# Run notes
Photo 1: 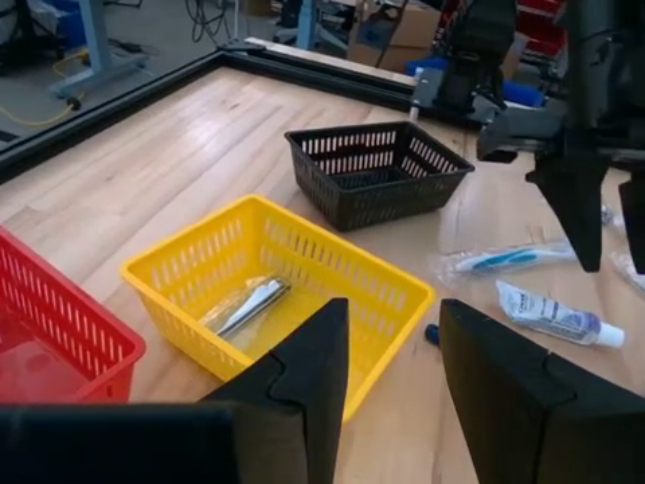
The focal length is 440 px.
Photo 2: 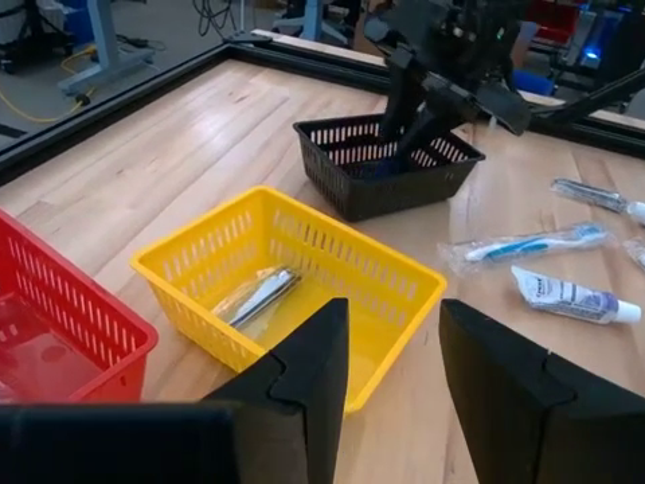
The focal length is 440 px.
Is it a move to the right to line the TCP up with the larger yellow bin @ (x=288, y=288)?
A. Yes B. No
B
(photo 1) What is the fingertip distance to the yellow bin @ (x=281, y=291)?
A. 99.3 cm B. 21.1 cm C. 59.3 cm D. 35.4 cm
B
